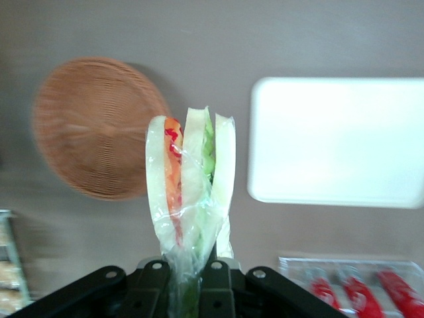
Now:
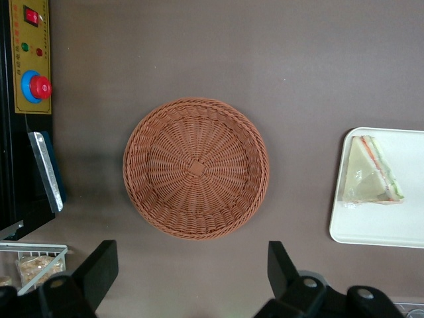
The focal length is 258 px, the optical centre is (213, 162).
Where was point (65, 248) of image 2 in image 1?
[3, 213]
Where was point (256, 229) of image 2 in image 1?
hidden
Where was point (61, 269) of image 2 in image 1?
[3, 233]
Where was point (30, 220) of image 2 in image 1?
out of view
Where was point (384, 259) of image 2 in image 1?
[310, 216]
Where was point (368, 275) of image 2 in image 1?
[294, 233]
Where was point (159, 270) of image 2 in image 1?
[93, 230]
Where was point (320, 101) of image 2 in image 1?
[224, 52]
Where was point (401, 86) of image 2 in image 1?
[311, 29]
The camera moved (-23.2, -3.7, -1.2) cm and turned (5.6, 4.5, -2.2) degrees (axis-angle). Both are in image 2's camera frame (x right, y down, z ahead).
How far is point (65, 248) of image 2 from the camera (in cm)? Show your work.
In image 1: (3, 213)
Lens distortion: small
Corrected for the turn = (3, 213) rotated by (-5.6, -4.5, 2.2) degrees = (-41, 235)
Parallax in x = -41 - 65 = -106 px
Pixels from centre = -41 - 213 = -254 px
Depth = (focal length * move right - pixels from centre * move ahead) / parallax = (258 * (-23.2) - (-254) * (-1.2)) / (-106) = (-5985.6 - 304.8) / (-106) = -6290.4 / (-106) = 59.3 cm
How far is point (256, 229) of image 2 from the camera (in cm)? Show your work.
In image 1: hidden, so can't triangulate
Depth ≈ 59.0 cm
